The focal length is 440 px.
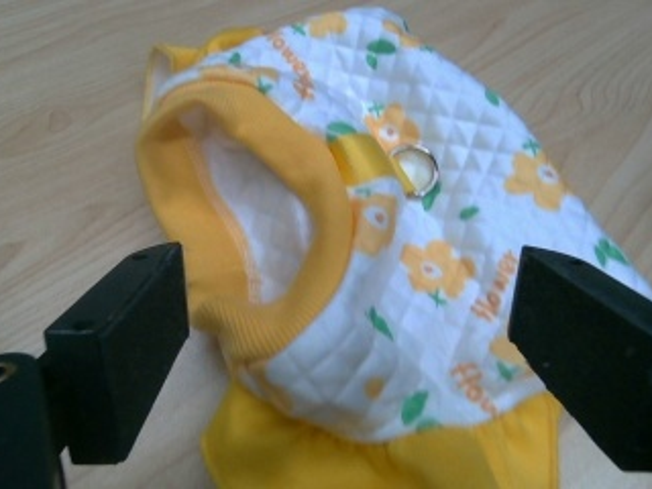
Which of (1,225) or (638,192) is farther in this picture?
(638,192)

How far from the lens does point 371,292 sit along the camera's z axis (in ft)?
0.481

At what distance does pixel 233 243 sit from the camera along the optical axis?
0.545 feet

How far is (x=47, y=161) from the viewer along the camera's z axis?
0.196m

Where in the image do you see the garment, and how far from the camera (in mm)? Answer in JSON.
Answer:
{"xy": [404, 253], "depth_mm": 176}

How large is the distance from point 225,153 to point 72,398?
12.0 cm

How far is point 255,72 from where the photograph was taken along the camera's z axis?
0.164m

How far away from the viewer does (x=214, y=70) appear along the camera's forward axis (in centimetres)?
16.3

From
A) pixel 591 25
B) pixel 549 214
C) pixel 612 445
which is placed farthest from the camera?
pixel 591 25

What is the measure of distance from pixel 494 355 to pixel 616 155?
15.2 cm

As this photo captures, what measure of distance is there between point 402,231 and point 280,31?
10.9 cm

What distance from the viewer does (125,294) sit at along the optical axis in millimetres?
72

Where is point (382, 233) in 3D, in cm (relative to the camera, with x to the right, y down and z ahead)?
(1.8, -0.4, 14.8)

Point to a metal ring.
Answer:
(418, 168)

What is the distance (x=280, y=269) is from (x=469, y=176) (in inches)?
3.50

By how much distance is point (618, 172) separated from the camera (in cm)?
22.7

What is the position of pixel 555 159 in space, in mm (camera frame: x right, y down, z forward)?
(115, -43, 227)

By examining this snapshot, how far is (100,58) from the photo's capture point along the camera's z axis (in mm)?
232

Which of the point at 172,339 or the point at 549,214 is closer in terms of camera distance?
the point at 172,339
